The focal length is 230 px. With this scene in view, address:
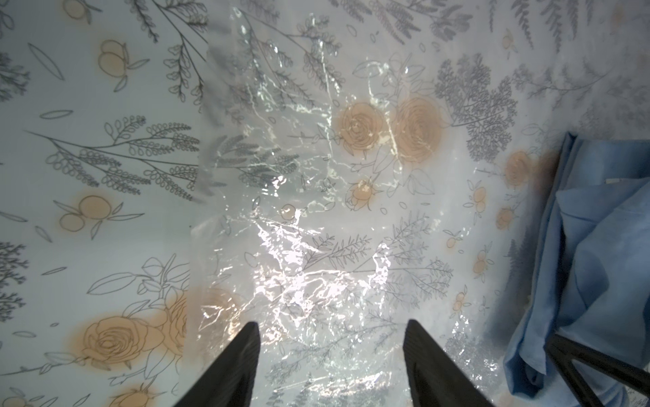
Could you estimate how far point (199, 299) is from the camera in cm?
12.7

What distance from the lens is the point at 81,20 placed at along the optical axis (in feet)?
0.30

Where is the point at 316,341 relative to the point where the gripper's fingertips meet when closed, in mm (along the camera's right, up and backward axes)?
(-8, -39, -62)

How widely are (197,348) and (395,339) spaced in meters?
0.14

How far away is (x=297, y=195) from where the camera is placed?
133mm

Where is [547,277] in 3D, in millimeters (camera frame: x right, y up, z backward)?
(191, -61, -198)

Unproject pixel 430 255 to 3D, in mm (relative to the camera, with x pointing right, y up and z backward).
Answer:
(79, -39, -175)

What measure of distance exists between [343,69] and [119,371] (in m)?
0.19

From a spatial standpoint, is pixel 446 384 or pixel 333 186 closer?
pixel 446 384

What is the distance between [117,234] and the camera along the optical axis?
10.9 centimetres

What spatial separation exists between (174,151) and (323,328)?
13.5 centimetres

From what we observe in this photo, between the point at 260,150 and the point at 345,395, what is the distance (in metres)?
0.18

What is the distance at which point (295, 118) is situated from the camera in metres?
0.12

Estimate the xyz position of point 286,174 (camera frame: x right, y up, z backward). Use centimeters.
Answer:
(-2.3, 1.4, -12.9)

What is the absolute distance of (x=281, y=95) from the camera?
0.392ft

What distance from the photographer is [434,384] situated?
0.07 meters

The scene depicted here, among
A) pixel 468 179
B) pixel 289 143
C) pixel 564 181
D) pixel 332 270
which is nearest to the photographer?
pixel 289 143

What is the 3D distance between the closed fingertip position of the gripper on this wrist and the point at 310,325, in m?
0.07

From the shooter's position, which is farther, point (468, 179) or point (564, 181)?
point (564, 181)

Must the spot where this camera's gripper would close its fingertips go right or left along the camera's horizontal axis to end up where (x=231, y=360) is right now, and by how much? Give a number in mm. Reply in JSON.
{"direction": "left", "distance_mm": 31}

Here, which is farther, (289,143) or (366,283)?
(366,283)

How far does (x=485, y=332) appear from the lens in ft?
0.71

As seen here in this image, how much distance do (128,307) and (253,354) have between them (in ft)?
0.26

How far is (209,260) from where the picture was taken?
12.5 centimetres

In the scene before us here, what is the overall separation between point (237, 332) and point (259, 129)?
0.369 feet

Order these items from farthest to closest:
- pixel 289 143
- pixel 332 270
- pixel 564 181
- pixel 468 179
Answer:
pixel 564 181 → pixel 468 179 → pixel 332 270 → pixel 289 143

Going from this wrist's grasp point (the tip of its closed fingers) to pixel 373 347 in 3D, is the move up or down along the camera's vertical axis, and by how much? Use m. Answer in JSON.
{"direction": "down", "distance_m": 0.054}
